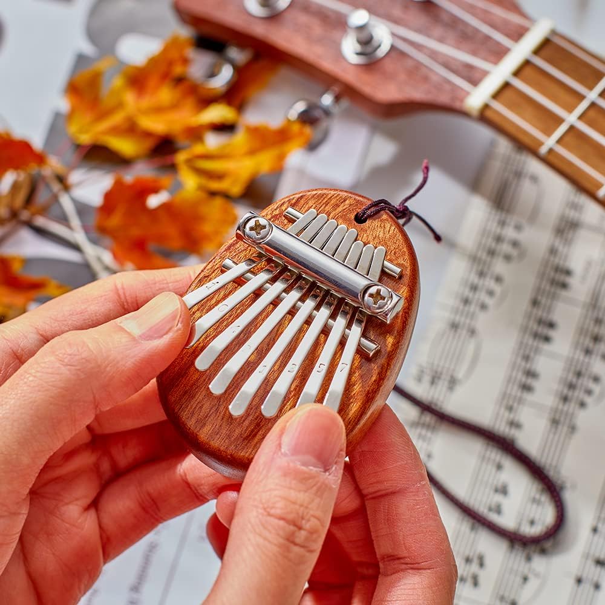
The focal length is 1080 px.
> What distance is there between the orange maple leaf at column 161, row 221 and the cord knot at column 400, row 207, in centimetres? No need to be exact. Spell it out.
ten centimetres
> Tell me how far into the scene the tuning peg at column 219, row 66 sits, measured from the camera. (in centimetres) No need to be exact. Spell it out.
thirty-nine centimetres
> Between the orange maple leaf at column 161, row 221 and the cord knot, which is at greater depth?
the orange maple leaf
